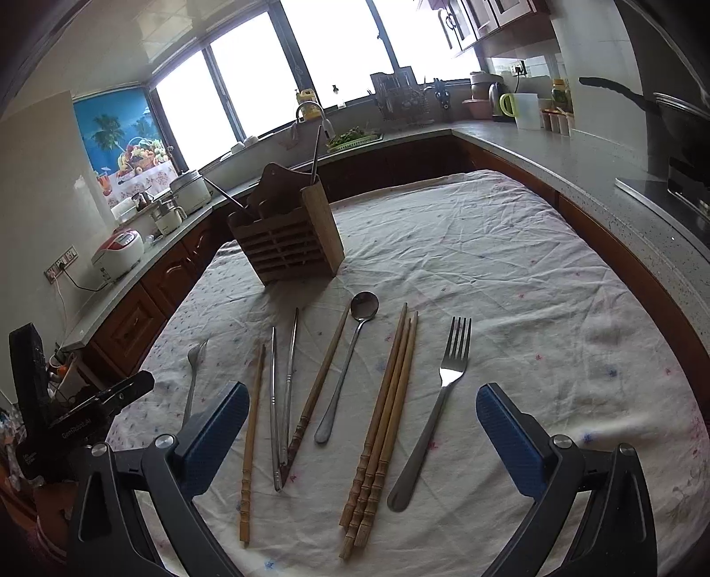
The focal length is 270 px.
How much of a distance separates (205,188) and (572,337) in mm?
2173

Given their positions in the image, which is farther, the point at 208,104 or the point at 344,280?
the point at 208,104

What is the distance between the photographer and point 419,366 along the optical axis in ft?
0.798

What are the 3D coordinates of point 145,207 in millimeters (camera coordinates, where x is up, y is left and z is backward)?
(686, 1514, -1391)

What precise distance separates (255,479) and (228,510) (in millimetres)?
45

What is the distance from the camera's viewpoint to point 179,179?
1498 mm

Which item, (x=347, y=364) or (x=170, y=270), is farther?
(x=170, y=270)

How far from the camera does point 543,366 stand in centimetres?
19.4

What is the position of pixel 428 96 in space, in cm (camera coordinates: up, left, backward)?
(124.0, -40.5, -125.2)

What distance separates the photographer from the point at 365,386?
245 millimetres

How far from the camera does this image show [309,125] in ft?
5.081

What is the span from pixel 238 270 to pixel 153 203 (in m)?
1.646

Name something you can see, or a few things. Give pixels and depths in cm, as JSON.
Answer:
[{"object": "single dark-ended wooden chopstick", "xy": [316, 385], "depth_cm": 25.6}, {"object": "long-tined fork", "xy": [437, 399], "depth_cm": 21.0}, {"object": "flowered tablecloth", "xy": [510, 266], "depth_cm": 30.2}, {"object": "steel spoon", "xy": [351, 354], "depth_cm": 27.9}, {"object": "slatted wooden utensil holder", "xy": [288, 249], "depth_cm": 39.5}]

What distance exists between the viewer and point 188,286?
122.2 cm

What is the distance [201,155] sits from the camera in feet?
6.153

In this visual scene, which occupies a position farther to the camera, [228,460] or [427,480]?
[228,460]

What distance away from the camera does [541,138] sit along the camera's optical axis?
0.613m

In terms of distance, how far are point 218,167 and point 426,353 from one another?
2.285m
